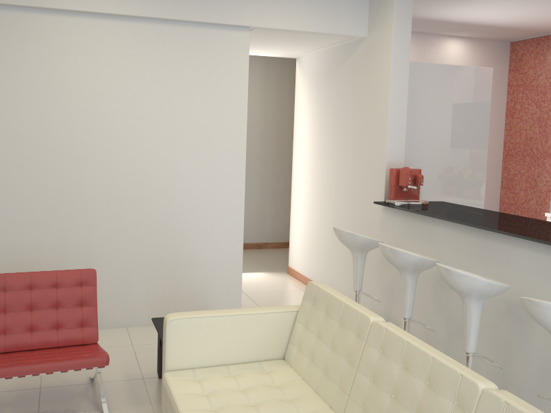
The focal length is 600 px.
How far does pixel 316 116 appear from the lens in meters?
6.96

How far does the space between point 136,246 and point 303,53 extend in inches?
124

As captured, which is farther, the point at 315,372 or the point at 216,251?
the point at 216,251

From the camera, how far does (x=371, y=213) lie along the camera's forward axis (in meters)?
5.75

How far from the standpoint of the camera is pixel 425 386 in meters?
2.42

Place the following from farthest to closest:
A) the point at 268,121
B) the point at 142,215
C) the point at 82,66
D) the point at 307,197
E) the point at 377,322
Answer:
the point at 268,121
the point at 307,197
the point at 142,215
the point at 82,66
the point at 377,322

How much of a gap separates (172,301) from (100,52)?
232cm

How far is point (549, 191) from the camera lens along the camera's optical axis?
776 centimetres

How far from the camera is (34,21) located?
15.9ft

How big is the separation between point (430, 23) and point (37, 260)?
5.23 m

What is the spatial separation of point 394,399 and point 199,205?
129 inches

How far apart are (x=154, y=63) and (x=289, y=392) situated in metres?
3.24

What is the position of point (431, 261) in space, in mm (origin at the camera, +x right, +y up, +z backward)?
(1108, -393, -4307)

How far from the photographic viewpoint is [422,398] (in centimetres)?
240

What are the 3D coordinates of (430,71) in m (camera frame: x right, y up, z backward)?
(1.48, 1.29, -5.73)

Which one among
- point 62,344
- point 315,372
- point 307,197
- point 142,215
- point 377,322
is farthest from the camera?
point 307,197

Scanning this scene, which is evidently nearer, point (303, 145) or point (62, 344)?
point (62, 344)

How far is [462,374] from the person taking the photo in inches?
88.3

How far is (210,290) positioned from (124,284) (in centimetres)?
80

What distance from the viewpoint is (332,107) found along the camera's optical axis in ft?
21.5

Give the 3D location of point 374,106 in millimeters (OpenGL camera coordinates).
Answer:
(938, 947, -5665)

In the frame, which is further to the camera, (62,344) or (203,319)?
(62,344)

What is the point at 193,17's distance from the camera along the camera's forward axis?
5202mm
